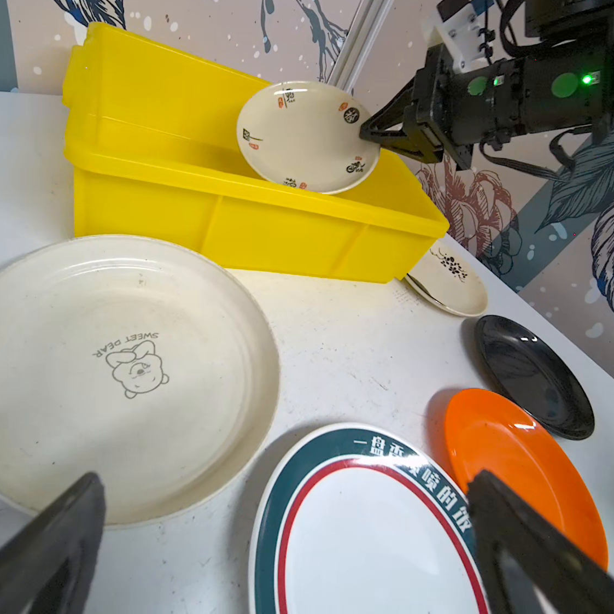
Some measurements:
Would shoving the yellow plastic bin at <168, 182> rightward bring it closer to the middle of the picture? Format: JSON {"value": "yes"}
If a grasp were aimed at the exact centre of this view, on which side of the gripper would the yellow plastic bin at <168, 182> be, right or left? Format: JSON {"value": "left"}
